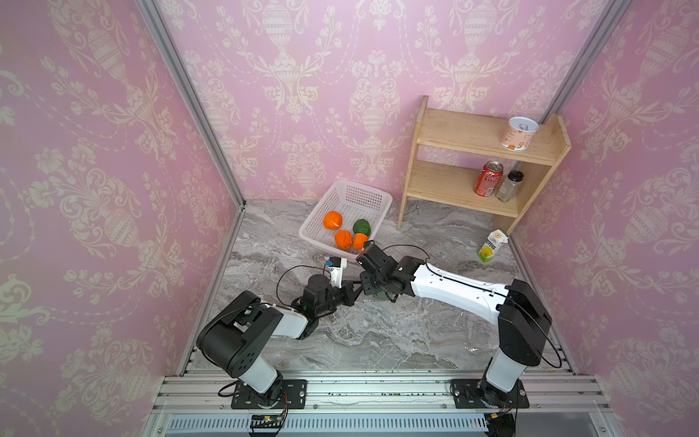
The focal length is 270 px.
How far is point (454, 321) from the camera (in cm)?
88.7
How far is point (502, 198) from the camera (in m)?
0.919
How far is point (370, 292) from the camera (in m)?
0.757
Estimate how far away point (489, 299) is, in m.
0.480
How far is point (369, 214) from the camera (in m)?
1.171
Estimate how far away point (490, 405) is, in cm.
72.5
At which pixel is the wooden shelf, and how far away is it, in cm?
(489, 187), 90.4 cm
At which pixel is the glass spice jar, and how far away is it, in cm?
(506, 192), 89.8 cm
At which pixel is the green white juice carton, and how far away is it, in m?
(496, 239), 0.935 m
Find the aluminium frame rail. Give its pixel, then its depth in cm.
(342, 403), 74.5 cm
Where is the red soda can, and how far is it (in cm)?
(486, 183), 89.8 cm
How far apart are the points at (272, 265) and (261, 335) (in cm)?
57.3
